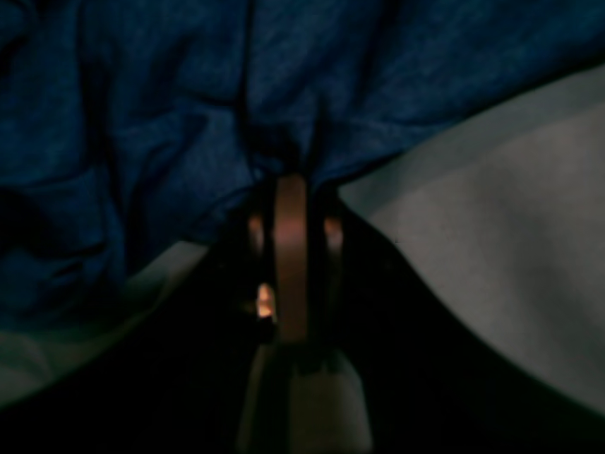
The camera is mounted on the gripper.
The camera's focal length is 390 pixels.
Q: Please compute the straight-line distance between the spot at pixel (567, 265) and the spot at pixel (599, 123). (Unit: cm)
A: 3.5 cm
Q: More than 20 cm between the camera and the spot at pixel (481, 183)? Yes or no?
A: no
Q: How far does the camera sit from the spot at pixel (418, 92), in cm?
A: 9.9 cm
